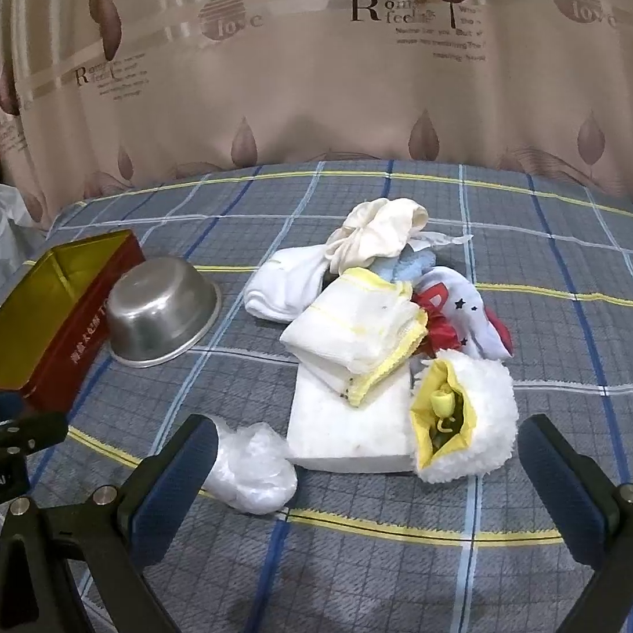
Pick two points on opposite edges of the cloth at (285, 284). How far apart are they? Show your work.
Real size: about 8.5 cm
Edge pixels: (254, 316), (324, 246)
Size in the image = sqrt((324 - 254)^2 + (316 - 246)^2) = 99 px
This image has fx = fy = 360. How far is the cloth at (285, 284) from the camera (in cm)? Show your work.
Depth = focal length * real size / size in the image = 360 * 8.5 / 99 = 30.9 cm
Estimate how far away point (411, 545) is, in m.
0.162
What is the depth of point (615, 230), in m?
0.403
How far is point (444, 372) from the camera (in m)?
0.170
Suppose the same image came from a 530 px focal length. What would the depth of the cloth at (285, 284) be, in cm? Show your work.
Depth = focal length * real size / size in the image = 530 * 8.5 / 99 = 45.5 cm
